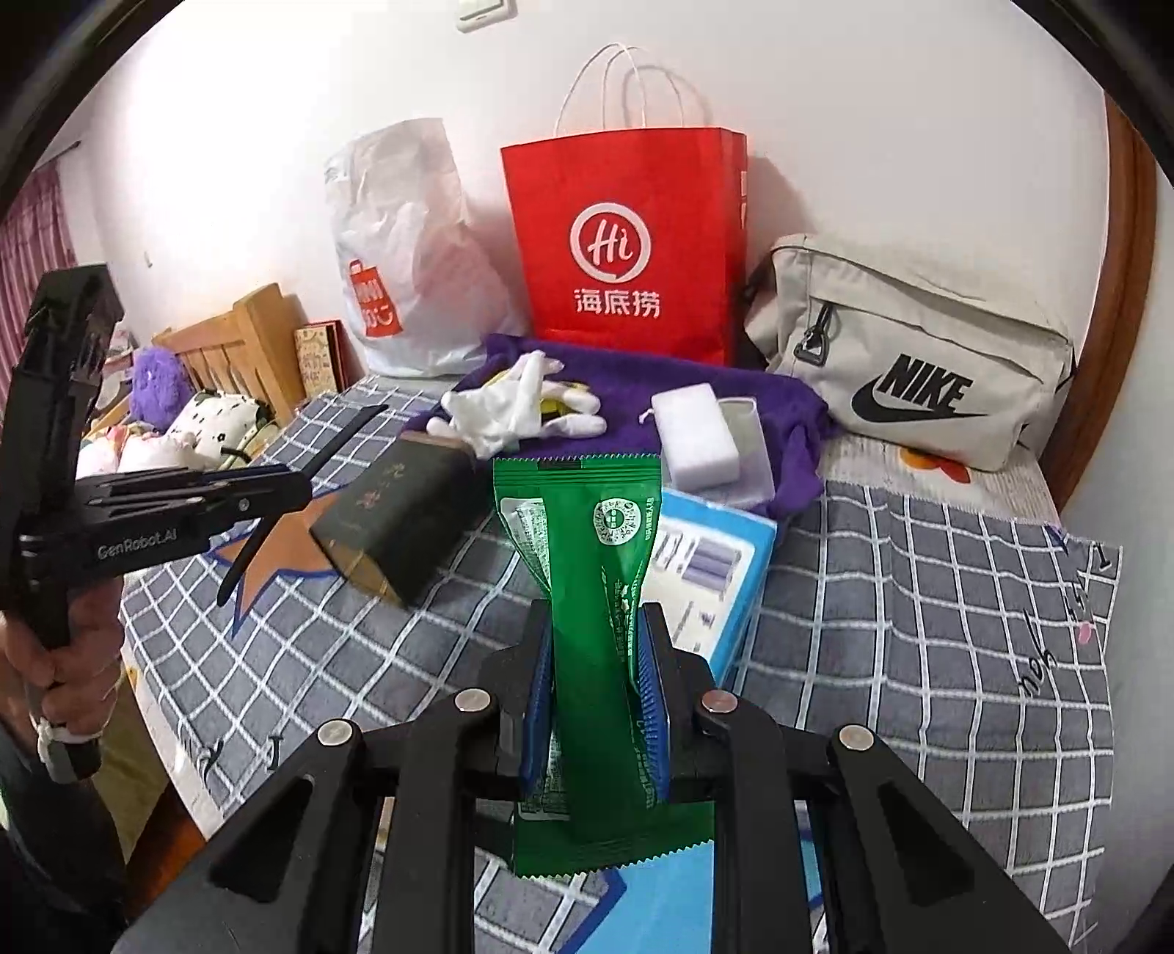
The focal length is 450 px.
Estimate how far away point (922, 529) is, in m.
0.297
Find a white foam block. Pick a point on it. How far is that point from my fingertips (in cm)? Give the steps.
Where the fingertips would meet: at (600, 624), depth ≈ 12.9 cm
White foam block: at (698, 448), depth ≈ 31.2 cm
Forward = object depth − fingertip depth = 31.2 − 12.9 = 18.3 cm
Right of the fingertips ≈ 7.1 cm
Down from the fingertips ≈ -7.3 cm
Distance = √(forward² + right² + down²) = √(18.3² + 7.1² + (-7.3)²) = 20.9 cm
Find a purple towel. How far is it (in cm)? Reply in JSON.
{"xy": [797, 422], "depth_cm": 35.1}
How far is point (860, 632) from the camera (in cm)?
23.6
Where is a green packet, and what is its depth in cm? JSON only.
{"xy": [580, 518], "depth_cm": 12.8}
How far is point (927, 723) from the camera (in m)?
0.185
